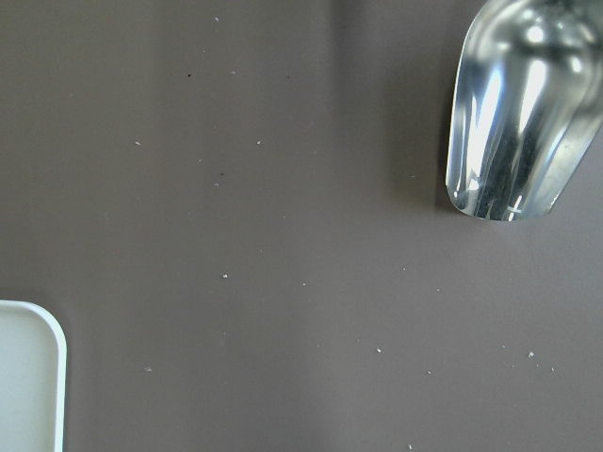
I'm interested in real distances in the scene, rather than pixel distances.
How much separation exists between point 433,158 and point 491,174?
3.9 cm

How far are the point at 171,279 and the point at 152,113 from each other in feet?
0.387

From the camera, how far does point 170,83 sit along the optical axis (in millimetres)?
308

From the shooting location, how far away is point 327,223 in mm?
303

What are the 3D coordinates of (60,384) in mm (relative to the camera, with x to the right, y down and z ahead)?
(-171, 113, 307)

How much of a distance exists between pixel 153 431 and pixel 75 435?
0.056 m

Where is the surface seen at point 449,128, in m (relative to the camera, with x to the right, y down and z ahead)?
(0.101, -0.066, 0.301)

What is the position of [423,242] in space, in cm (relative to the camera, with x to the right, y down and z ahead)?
(8.3, 1.2, 30.1)

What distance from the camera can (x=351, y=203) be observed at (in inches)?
11.92

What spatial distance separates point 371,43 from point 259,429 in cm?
28.1

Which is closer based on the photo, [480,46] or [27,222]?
[480,46]

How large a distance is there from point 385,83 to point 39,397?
331 millimetres

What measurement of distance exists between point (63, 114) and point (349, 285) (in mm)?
237

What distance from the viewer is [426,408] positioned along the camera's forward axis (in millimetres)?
301

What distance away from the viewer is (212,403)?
0.307m

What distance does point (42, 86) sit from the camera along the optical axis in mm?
311

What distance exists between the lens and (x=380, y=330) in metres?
0.302

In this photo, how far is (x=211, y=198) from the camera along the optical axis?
0.307 meters

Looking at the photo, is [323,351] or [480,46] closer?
[480,46]

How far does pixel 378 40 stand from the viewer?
0.302 m
